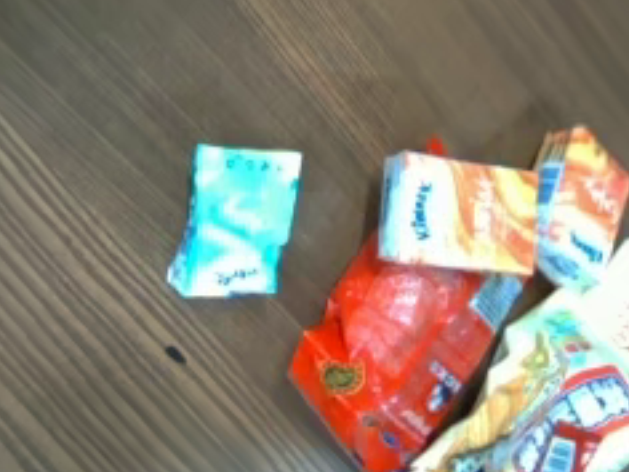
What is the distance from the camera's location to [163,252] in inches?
16.54

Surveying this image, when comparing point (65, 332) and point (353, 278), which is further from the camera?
point (353, 278)

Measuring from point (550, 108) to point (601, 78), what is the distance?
0.039 meters

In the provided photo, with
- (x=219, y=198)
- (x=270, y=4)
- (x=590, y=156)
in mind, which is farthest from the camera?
(x=590, y=156)

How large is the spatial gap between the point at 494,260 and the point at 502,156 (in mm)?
95

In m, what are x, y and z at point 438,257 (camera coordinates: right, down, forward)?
(0.056, 0.009, 0.410)

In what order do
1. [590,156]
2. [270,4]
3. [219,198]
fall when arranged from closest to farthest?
[219,198]
[270,4]
[590,156]

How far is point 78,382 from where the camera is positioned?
413 millimetres

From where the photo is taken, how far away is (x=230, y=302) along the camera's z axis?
17.30 inches

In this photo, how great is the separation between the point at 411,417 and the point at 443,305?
6.1cm

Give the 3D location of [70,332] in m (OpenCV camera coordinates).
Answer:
(-0.117, 0.046, 0.407)

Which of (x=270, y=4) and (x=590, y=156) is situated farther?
(x=590, y=156)

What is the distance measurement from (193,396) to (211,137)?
0.430 ft

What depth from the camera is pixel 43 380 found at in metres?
0.406

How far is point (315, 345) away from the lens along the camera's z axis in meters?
0.435

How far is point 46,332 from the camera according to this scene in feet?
1.321

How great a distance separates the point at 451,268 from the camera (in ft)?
1.357

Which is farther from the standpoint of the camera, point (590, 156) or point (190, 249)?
point (590, 156)

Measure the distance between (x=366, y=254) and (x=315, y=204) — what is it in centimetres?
3.7

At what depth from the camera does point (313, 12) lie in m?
0.432

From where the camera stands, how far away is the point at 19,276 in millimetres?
392

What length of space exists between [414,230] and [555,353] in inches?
5.25

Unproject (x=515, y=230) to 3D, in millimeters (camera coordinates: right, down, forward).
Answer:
(94, -3, 424)
